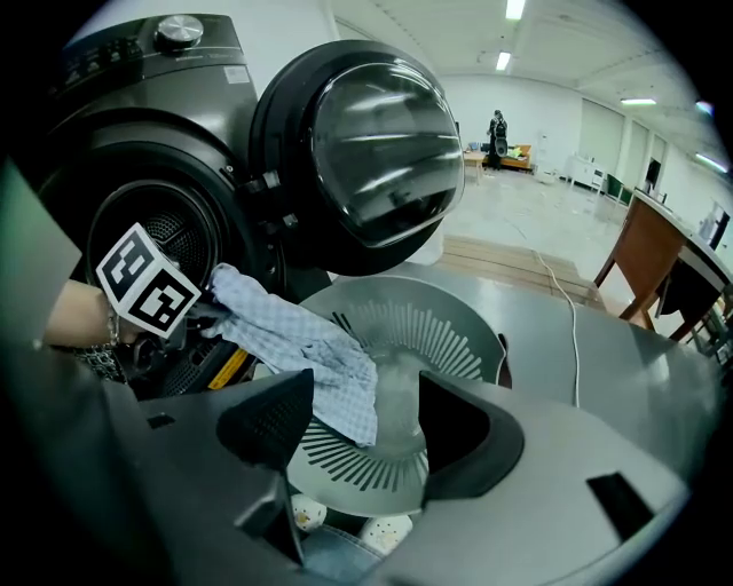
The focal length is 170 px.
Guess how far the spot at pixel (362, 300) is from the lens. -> Roughly 346 mm.
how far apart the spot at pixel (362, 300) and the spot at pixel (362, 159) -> It's about 246 mm.
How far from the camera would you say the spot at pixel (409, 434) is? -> The depth is 337 mm.
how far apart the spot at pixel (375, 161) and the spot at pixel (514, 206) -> roughly 2565 mm
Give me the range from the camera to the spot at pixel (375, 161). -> The depth is 216 mm.
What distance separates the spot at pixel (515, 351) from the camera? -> Maybe 394 mm.
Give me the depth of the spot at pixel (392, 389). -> It's 421 mm away.
